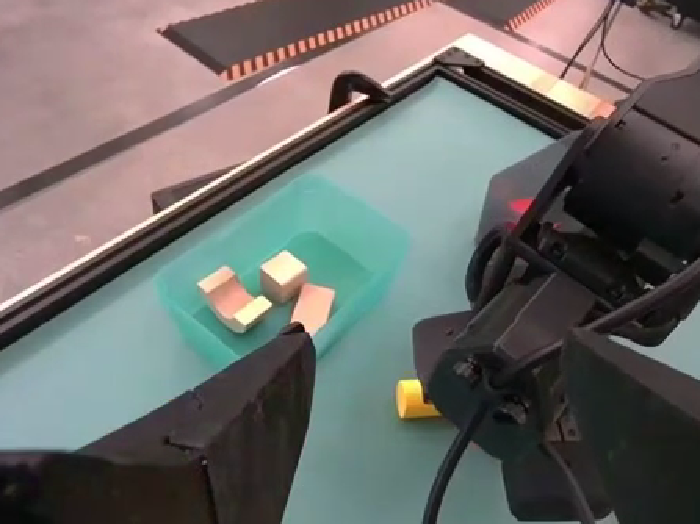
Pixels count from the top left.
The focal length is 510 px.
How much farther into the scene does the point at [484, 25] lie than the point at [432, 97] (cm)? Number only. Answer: 207.8
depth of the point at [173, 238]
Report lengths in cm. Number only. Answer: 49.7
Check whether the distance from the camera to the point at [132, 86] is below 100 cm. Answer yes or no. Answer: No
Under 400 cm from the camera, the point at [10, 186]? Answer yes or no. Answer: Yes
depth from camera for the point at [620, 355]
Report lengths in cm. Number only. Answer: 8.5
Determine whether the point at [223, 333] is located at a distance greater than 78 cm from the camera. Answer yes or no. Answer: No
